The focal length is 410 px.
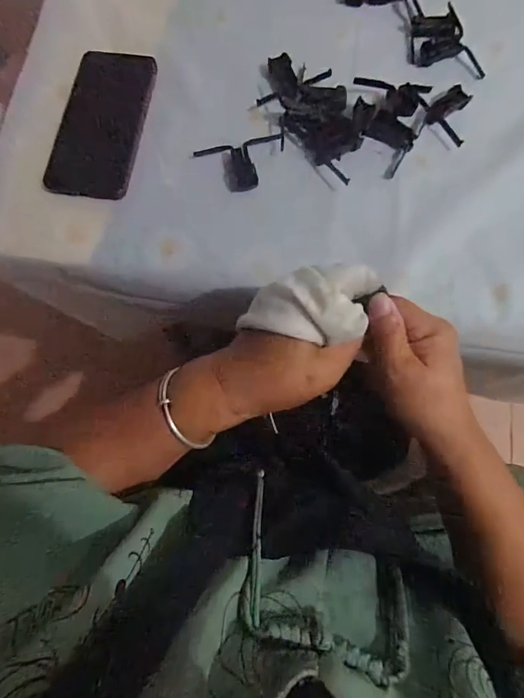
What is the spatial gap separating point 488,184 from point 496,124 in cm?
7.5

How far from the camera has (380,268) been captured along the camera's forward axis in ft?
1.25

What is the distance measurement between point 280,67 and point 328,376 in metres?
0.34

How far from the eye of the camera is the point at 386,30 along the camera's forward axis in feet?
1.44

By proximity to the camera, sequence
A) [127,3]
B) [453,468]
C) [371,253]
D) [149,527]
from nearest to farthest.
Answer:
[149,527] < [453,468] < [371,253] < [127,3]

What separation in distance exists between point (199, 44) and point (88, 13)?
120 millimetres

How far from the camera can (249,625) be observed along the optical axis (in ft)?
0.70

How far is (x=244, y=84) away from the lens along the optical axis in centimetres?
42.5

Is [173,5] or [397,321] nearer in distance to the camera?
[397,321]

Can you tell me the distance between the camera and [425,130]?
1.327 feet

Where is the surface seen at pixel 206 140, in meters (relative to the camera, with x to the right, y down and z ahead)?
(-0.055, -0.205, 0.401)

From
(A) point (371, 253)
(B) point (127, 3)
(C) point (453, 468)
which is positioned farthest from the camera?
(B) point (127, 3)

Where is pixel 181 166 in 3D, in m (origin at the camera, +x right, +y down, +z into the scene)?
(-0.078, -0.175, 0.392)

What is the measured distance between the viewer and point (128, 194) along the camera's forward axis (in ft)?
1.27

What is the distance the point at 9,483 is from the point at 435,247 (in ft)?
1.25

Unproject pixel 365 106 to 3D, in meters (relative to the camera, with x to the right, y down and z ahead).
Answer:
(0.102, -0.240, 0.405)

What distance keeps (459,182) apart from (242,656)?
0.42 meters

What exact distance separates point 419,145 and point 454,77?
0.10 metres

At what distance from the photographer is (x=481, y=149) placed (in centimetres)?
39.9

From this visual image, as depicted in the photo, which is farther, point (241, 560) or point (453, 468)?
point (453, 468)

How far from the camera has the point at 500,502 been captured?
280 millimetres

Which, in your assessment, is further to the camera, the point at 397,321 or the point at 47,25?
the point at 47,25

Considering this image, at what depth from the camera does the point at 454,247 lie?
1.247ft
